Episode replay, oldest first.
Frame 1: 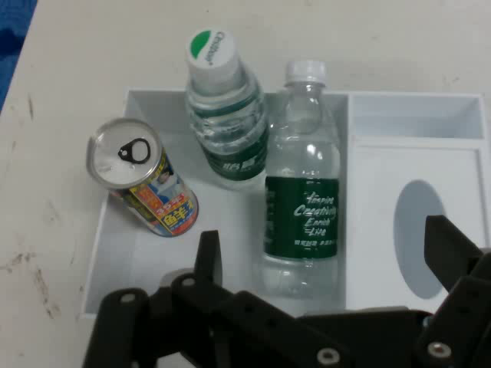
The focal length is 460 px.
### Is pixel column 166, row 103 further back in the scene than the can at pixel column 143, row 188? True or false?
true

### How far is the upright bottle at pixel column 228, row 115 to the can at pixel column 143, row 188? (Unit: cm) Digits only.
7.9

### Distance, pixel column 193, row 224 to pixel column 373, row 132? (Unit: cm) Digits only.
20.0

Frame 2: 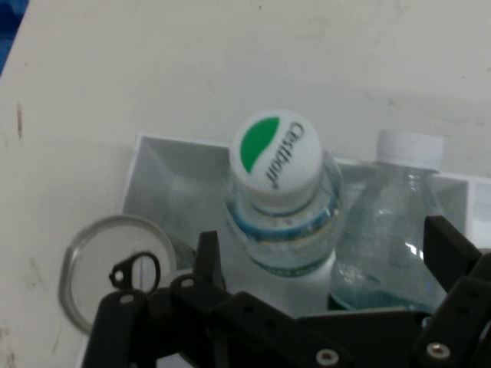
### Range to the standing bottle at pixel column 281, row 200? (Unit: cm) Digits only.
15.2

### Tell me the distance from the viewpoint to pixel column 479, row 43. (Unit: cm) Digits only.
36.2

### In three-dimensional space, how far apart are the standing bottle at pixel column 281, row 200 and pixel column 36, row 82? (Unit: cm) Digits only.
33.1

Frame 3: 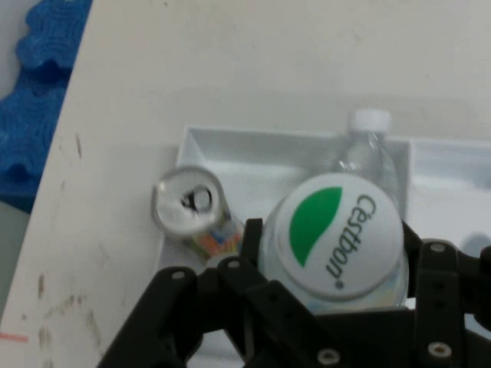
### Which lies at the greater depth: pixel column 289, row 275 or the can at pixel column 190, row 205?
can at pixel column 190, row 205

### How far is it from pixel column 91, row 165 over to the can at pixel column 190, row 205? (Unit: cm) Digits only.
22.7

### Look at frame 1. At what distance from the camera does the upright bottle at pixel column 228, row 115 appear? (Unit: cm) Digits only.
30.7

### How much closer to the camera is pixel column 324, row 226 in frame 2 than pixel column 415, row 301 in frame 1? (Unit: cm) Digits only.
20.0

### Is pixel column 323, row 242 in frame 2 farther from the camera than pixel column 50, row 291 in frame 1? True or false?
false

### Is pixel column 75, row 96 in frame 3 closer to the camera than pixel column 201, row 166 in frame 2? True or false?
false

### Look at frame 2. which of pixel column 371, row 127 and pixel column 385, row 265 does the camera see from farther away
pixel column 371, row 127

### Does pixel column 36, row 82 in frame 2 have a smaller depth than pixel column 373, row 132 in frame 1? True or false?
true

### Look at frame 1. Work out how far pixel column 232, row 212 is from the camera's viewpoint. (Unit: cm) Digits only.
44.0

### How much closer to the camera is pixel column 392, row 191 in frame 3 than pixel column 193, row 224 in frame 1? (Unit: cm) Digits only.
6.8

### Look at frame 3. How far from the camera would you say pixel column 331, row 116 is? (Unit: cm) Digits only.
48.3

